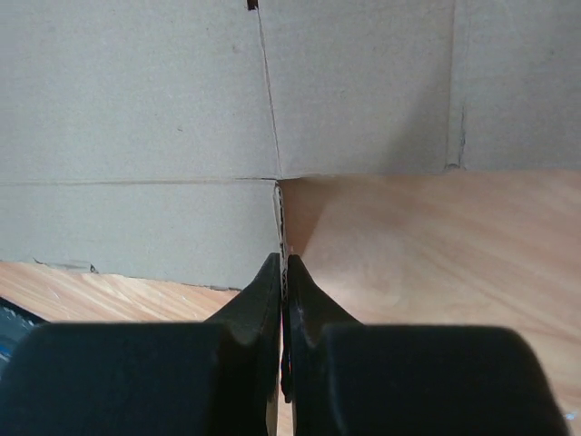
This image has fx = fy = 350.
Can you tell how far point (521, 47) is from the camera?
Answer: 104 millimetres
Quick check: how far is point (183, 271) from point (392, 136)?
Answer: 124 millimetres
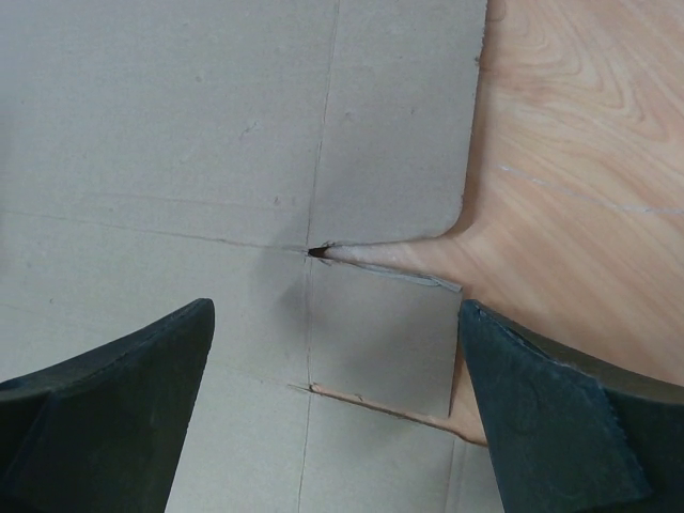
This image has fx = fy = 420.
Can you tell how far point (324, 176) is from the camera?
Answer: 170 millimetres
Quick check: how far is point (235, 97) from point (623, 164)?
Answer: 153 millimetres
